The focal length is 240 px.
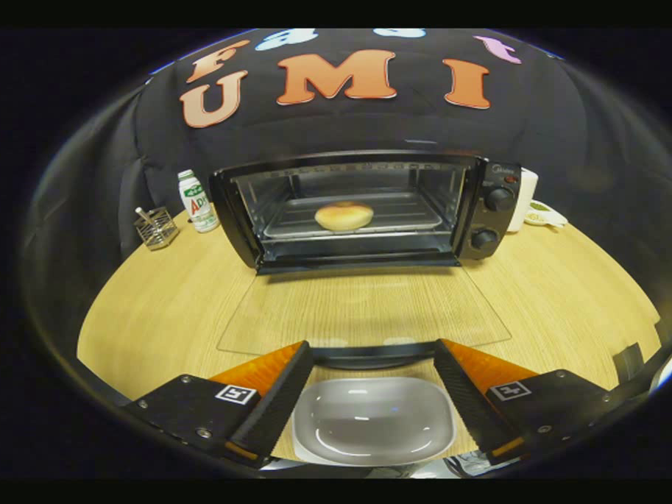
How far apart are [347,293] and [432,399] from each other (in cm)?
18.5

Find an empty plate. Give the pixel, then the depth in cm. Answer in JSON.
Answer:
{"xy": [373, 423], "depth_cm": 15.7}

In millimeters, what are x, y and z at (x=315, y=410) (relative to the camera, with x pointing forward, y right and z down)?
(173, -26, 164)

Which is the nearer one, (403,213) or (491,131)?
(403,213)

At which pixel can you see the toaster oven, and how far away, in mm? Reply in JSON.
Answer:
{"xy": [494, 210], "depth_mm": 240}

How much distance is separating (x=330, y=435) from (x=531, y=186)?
51.9 cm

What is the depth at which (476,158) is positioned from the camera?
0.217 m

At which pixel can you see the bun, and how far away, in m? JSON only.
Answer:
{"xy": [344, 215], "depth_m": 0.299}

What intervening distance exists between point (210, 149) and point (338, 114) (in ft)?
1.703

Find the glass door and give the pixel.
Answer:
[366, 313]

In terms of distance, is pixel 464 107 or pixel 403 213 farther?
pixel 464 107

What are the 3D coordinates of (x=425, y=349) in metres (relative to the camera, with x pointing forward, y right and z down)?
(0.182, 0.075, 0.098)

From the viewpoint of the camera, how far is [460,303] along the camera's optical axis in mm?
272

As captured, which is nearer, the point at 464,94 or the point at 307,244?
the point at 307,244

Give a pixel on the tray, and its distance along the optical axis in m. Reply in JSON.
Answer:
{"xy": [410, 213], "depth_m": 0.345}

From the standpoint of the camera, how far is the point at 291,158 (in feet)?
0.787

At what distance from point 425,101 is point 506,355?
797mm

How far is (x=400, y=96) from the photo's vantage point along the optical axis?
586 millimetres

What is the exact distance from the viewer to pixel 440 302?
280 mm

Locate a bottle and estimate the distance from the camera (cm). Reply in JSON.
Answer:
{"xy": [198, 202], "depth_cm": 51.3}

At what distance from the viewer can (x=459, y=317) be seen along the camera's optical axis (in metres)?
0.253

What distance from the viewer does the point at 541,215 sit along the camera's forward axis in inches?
18.77

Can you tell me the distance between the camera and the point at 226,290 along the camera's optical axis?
34.5 cm
